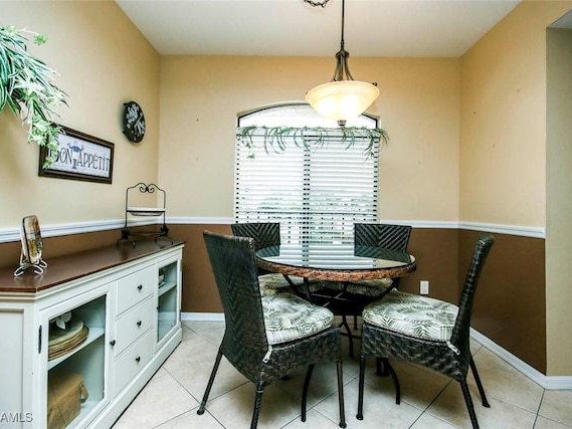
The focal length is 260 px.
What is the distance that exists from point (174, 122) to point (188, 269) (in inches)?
61.1

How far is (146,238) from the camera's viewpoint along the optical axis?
2.38m

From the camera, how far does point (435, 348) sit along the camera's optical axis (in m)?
1.31

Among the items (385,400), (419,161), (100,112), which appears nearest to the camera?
(385,400)

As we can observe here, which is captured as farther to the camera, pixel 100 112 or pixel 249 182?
pixel 249 182

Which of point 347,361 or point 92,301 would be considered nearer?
point 92,301

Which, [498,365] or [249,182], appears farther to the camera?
[249,182]

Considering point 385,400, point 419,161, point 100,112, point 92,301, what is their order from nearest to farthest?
point 92,301 < point 385,400 < point 100,112 < point 419,161

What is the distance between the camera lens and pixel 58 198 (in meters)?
1.56

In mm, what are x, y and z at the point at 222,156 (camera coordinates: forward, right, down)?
(2752, -665, -612)

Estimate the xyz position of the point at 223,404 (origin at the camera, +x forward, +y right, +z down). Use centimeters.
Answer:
(154, -37, 111)

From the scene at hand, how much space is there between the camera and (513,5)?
201 centimetres

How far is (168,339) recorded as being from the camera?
2045 millimetres

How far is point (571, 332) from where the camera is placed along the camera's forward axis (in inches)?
69.4

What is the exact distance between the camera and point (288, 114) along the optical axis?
9.42ft

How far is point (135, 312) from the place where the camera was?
156 cm

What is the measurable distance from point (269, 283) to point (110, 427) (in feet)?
3.81

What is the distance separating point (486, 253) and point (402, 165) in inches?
66.0

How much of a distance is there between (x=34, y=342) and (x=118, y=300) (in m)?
0.45

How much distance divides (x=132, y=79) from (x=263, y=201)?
62.6 inches

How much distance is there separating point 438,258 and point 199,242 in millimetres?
2492

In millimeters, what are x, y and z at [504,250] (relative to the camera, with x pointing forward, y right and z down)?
(2108, 1743, 289)

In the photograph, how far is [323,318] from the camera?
55.1 inches
